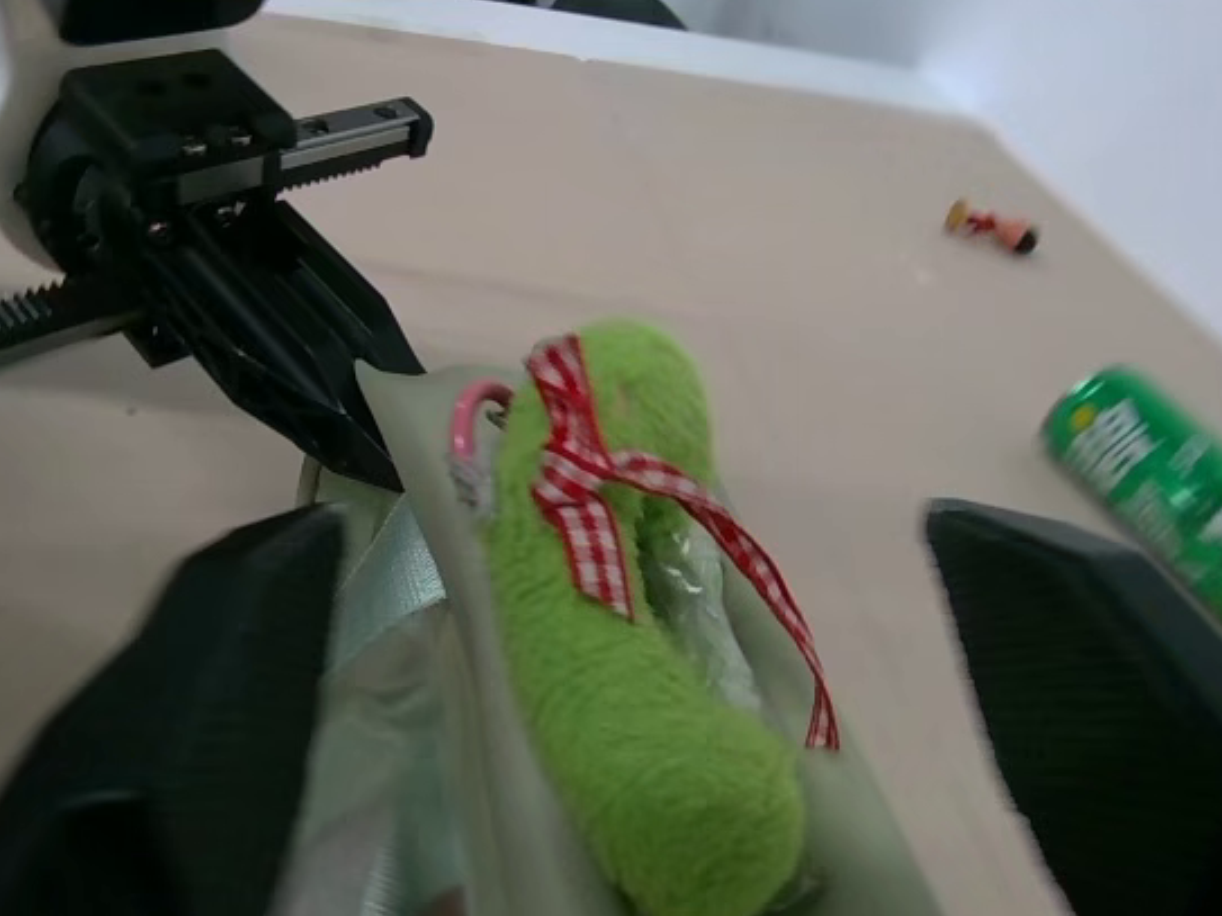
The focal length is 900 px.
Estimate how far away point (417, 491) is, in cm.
12.9
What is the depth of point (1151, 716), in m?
0.07
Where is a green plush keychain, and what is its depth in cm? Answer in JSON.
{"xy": [676, 782], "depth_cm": 8.7}
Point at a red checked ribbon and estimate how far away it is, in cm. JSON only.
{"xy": [579, 462], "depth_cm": 11.5}
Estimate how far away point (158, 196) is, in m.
0.16
